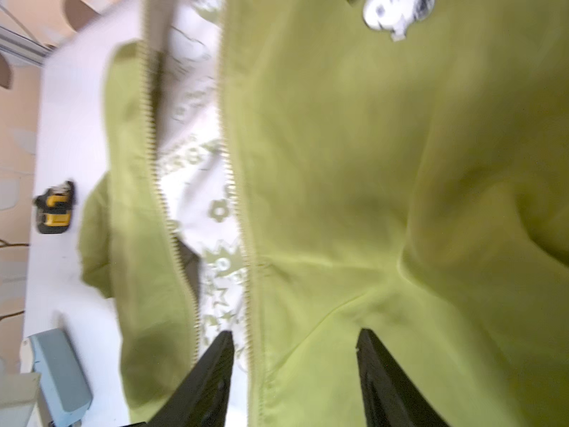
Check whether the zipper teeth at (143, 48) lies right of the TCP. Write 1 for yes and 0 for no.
0
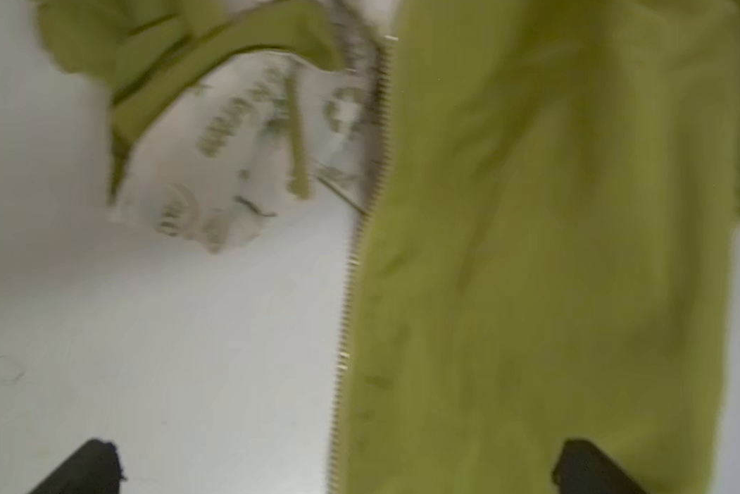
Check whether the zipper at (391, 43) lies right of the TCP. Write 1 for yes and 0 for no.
1
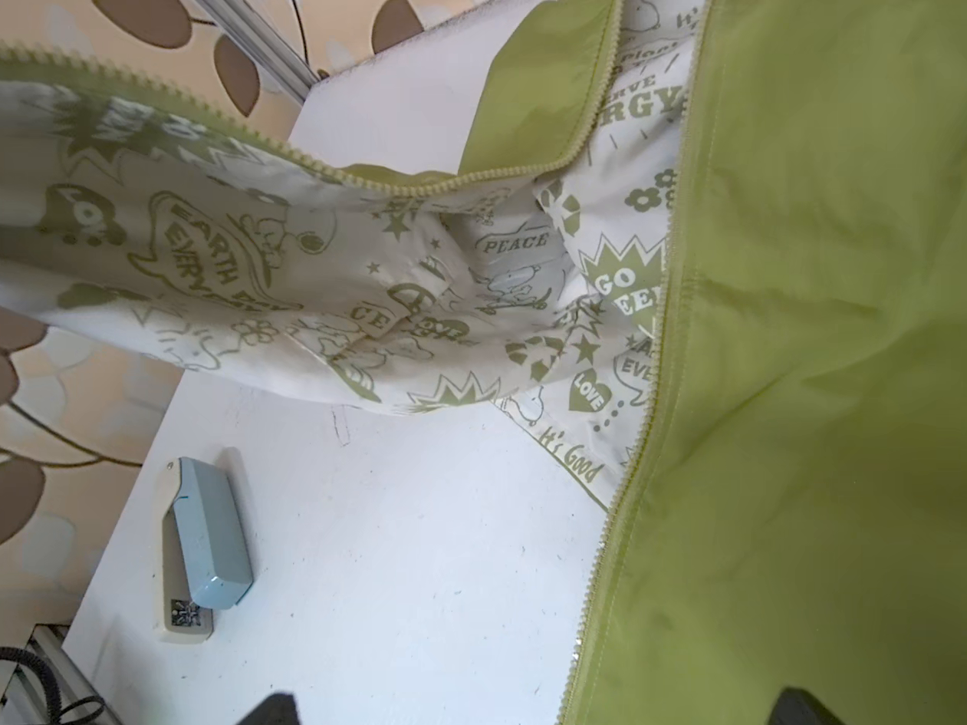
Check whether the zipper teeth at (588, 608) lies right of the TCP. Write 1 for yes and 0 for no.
1
